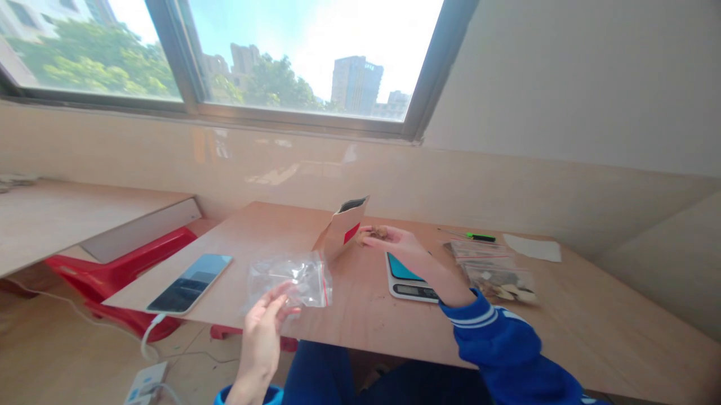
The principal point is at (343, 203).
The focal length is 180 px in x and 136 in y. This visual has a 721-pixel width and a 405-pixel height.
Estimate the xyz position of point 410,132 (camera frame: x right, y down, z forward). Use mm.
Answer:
(204, -290, 550)

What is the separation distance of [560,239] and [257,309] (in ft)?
3.288

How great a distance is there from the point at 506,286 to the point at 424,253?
34.3 cm

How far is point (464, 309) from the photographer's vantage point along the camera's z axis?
0.235 meters

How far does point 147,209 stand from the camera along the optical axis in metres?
0.678

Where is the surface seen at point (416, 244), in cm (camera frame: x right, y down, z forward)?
(11.5, 8.6, 28.7)

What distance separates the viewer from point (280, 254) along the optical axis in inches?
19.12

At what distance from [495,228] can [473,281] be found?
40.8 cm

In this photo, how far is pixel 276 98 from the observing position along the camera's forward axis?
10.361 feet

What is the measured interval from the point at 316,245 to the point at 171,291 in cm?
30.8

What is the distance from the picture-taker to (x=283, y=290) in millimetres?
299

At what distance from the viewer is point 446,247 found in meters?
0.575

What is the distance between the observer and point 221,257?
1.518ft

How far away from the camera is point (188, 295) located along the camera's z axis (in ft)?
1.170

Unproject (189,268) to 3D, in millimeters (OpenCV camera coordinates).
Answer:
(-363, 202, 423)

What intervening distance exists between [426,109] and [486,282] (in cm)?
61.8

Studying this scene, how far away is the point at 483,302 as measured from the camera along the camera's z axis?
237mm

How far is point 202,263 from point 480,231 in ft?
2.982
